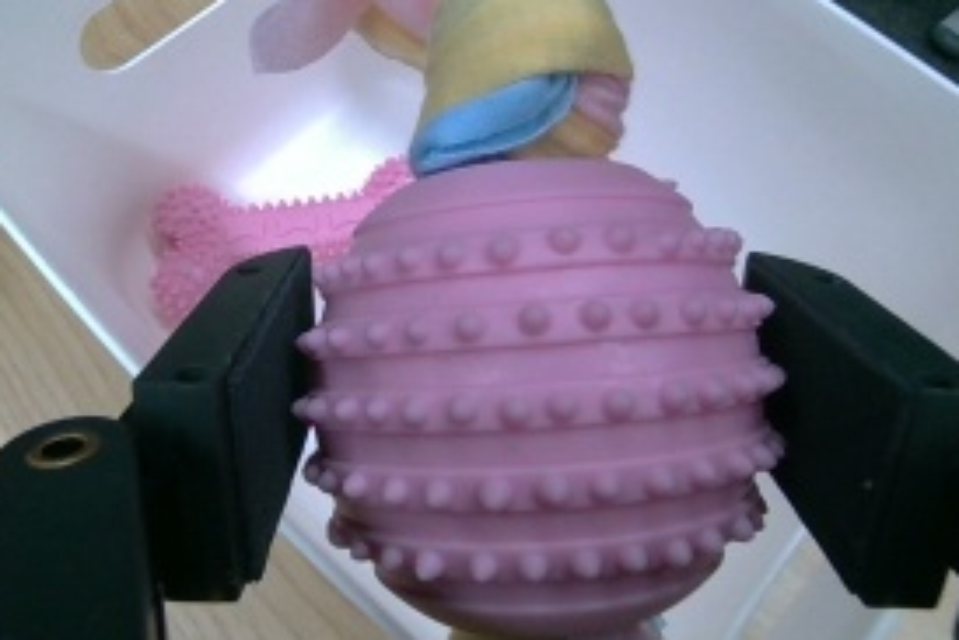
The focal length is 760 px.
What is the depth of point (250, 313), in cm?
8.3
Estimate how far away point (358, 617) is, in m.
0.271
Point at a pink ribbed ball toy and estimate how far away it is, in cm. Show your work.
Location: (544, 379)
Edge pixels: (540, 162), (540, 634)
Span in pixels = 634 − 162 = 472 px
True span ≈ 4.8 cm
Depth = focal length × true span ÷ span in pixels = 760 × 4.8 ÷ 472 = 7.7 cm
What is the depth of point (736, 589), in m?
0.278
